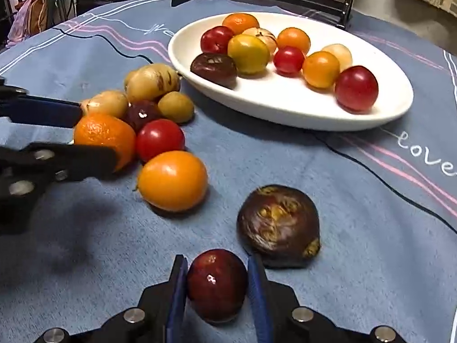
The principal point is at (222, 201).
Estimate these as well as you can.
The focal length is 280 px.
Roughly where is the brown mangosteen relative to the camera, in centimeters? Use x right, y down, z forward for the axes and give x, y, z. -> (2.9, 1.6, 13.1)
Please provide the camera-relative position of the small dark red plum as an (x, y, z) triple in centimeters, using the convention x right, y down, z forward. -> (-0.1, 3.7, 10.5)
